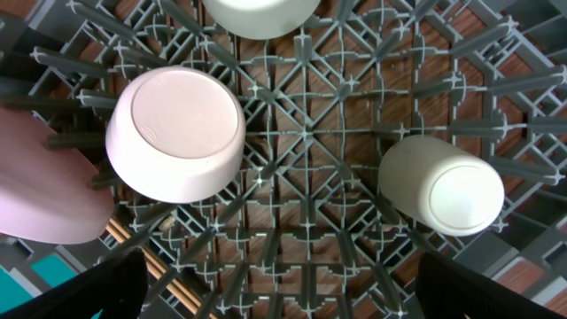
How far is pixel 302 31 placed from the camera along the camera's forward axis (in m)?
0.247

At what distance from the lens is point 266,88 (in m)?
0.283

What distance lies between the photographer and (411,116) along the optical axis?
299 millimetres

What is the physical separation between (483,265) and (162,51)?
38.0cm

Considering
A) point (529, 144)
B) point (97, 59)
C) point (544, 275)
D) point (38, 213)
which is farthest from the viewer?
point (97, 59)

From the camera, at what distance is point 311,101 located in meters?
0.303

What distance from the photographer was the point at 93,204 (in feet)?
0.766

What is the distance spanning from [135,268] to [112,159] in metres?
0.168

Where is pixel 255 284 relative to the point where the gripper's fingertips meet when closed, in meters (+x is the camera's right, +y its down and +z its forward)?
(-0.030, 0.114, 0.242)

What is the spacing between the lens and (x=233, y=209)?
0.275m

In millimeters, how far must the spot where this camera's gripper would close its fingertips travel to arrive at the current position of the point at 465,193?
162

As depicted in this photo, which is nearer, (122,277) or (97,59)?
(122,277)

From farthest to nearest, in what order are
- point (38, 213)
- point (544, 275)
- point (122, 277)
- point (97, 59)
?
point (97, 59) → point (544, 275) → point (38, 213) → point (122, 277)

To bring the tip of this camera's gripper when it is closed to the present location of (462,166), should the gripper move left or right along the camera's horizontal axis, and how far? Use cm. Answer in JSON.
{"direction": "right", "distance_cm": 12.3}

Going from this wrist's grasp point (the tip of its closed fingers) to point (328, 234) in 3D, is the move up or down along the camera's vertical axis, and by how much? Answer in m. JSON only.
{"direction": "down", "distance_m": 0.047}

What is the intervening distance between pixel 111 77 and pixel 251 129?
17.5 cm

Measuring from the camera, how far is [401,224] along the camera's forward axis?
227mm

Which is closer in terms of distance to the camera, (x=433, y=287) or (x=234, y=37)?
(x=433, y=287)

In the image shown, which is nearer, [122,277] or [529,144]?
[122,277]

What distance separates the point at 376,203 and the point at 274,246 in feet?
0.369

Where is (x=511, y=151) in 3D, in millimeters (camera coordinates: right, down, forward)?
(233, -6, 288)

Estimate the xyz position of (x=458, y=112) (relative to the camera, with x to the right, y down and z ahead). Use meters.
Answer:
(0.183, -0.048, 0.294)

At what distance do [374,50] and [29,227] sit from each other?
0.312 metres

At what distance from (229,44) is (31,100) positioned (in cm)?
19.6

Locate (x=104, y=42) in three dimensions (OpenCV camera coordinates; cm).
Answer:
(-19.2, -12.7, 31.1)

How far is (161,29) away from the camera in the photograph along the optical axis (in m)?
0.299

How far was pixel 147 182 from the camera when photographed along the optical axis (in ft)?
0.732
